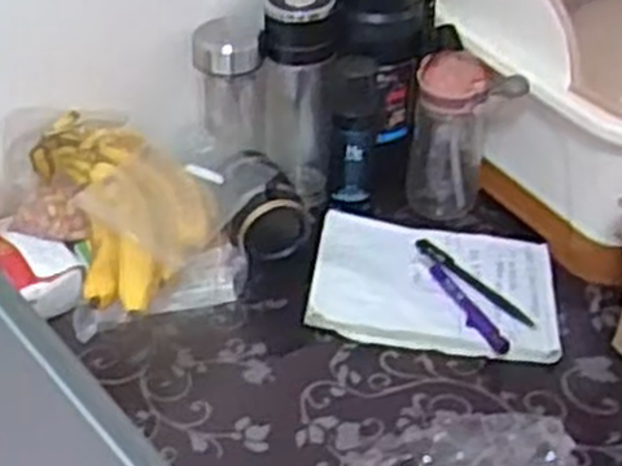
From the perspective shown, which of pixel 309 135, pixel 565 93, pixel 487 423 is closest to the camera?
pixel 487 423

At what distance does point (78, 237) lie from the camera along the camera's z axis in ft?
3.061

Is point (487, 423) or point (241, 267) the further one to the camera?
point (241, 267)

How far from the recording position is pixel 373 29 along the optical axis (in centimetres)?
96.4

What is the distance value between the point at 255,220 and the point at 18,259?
0.717 ft

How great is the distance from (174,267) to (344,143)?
8.63 inches

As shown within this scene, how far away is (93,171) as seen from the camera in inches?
35.87

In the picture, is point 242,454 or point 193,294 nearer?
point 242,454

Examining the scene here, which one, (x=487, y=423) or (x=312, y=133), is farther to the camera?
(x=312, y=133)

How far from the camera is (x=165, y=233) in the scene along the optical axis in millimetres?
867

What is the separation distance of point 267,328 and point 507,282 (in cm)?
21.8

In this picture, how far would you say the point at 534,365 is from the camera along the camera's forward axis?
900 mm

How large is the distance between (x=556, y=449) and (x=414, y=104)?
384 mm

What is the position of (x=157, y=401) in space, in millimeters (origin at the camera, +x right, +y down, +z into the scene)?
(-130, 143, 845)

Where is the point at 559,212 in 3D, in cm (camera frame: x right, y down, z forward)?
(21.8, -1.9, 96.8)

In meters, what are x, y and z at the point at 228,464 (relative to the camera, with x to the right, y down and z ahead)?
(-0.066, 0.181, 0.797)

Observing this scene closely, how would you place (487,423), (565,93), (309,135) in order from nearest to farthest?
1. (487,423)
2. (565,93)
3. (309,135)

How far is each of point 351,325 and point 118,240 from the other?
0.214m

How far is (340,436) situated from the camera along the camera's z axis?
82.2cm

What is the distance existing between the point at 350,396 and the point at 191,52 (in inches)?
14.54

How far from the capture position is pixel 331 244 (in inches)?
38.51

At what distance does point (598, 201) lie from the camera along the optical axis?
91.9cm

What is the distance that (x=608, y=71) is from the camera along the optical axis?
884 millimetres
